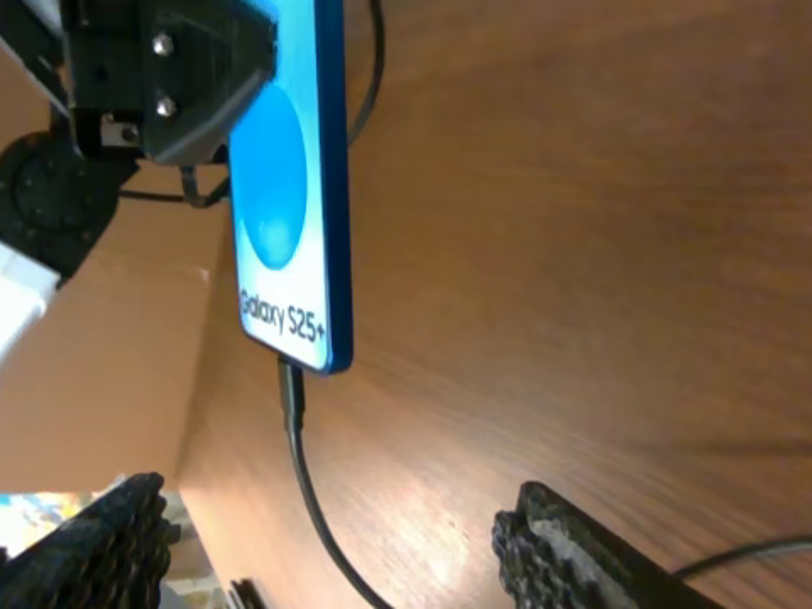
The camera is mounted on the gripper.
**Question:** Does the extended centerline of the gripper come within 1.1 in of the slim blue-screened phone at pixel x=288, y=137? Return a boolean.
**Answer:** false

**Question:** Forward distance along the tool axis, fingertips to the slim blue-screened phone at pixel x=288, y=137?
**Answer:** 8.7 cm

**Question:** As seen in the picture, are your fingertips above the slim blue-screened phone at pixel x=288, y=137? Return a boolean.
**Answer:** false

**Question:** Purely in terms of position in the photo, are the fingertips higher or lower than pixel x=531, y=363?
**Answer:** lower

